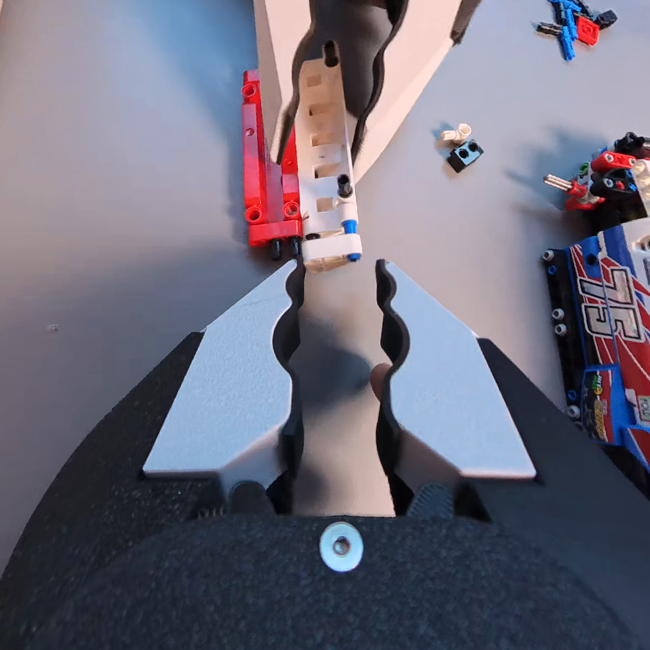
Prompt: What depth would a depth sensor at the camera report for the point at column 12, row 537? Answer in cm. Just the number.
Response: 13

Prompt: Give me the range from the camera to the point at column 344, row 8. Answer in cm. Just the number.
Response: 19

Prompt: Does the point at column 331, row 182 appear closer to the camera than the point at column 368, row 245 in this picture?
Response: Yep

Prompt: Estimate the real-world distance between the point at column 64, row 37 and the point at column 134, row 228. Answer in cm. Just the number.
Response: 10

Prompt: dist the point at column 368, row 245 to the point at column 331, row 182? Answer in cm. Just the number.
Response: 4

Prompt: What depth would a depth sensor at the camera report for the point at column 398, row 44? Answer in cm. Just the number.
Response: 12

